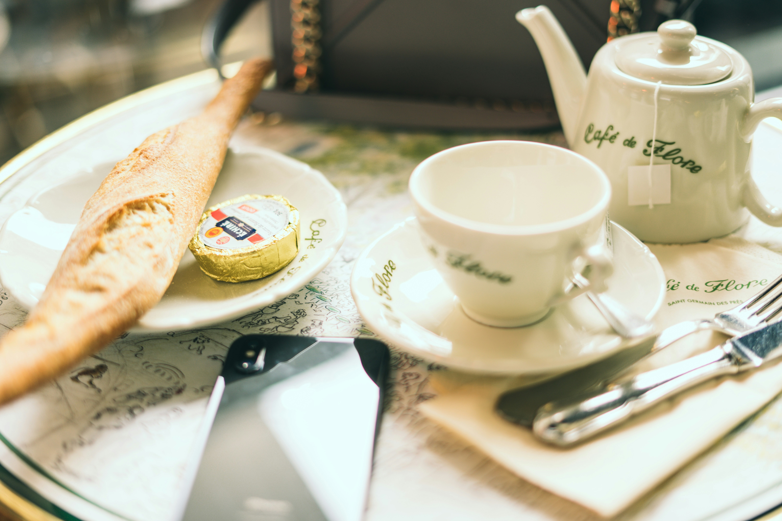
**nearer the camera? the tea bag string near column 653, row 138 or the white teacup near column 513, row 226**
The white teacup

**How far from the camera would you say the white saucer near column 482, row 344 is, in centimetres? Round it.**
Approximately 36 cm

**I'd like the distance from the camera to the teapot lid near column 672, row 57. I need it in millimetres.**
Approximately 421 mm

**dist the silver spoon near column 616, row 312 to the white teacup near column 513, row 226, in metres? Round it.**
Approximately 0.06 m

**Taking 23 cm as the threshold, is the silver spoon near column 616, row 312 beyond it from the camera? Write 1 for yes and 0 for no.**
1

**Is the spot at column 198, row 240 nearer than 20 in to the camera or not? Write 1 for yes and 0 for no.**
1

